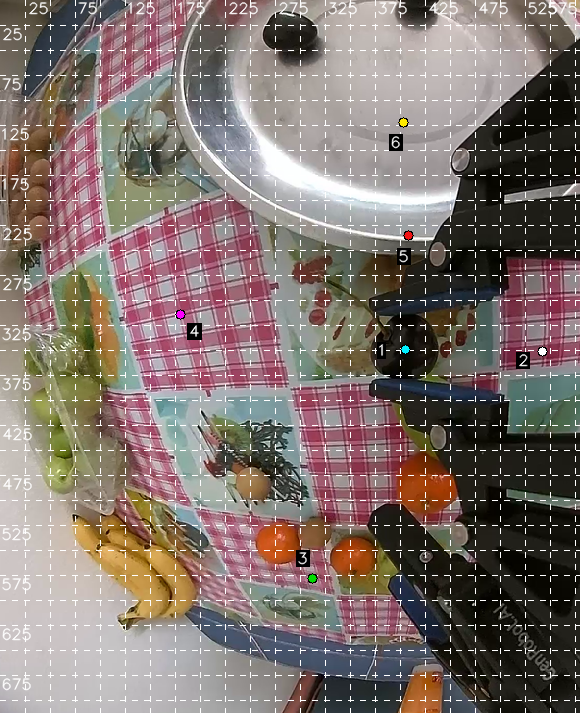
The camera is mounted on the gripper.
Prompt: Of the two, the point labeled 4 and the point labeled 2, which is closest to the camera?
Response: The point labeled 2

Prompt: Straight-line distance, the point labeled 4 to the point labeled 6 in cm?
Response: 18.0 centimeters

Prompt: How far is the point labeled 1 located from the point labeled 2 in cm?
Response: 9.6 centimeters

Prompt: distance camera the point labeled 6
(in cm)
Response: 12.2 centimeters

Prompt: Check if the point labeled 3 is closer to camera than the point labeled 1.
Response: No

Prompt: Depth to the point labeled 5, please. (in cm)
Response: 11.7 centimeters

